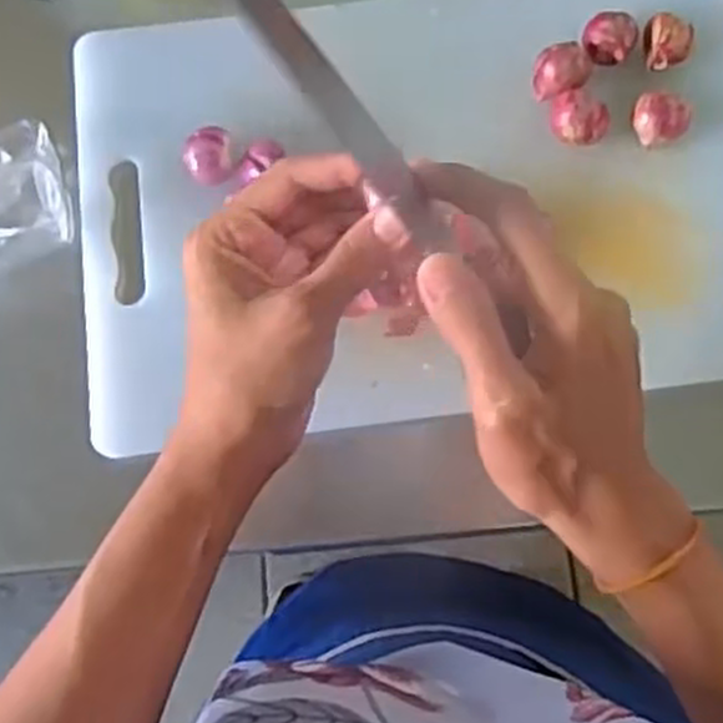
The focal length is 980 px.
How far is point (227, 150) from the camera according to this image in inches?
19.14

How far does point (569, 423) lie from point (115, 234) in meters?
0.285

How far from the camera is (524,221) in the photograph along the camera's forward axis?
0.316m

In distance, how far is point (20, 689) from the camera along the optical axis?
333 millimetres

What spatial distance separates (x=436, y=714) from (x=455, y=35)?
0.349m

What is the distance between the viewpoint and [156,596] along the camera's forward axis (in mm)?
340

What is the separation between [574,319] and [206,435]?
0.131 m

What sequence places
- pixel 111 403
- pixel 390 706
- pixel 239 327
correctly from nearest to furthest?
pixel 390 706 < pixel 239 327 < pixel 111 403

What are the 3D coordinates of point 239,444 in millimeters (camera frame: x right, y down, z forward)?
(-42, 28, 340)

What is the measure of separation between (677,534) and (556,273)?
99 mm

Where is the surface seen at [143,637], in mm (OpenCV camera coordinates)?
(-74, 94, 340)

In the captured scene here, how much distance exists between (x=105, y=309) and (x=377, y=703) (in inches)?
10.41

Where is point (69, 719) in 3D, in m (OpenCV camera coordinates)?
(-0.096, 0.117, 0.330)

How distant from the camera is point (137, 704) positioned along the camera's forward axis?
34.1 cm

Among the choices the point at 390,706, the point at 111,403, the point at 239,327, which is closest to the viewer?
the point at 390,706

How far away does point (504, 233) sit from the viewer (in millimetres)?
317

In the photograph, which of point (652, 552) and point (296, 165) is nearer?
point (652, 552)

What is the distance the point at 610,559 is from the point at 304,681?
0.353 ft

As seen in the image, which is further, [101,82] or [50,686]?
[101,82]

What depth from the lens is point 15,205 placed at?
0.503 meters

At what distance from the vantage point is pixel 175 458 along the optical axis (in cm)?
34.2

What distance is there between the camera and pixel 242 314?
0.337 meters

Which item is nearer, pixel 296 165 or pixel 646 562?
pixel 646 562
